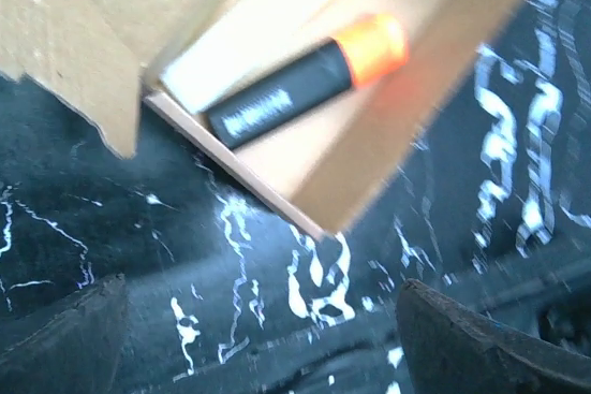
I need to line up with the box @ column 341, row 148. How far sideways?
right by 4.0 centimeters

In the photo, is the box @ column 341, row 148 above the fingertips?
yes

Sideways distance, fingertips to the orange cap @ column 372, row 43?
right by 5.3 centimeters

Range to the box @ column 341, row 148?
24.0 centimeters

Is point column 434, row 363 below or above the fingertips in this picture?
below

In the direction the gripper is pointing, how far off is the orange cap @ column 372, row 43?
13.4 centimeters

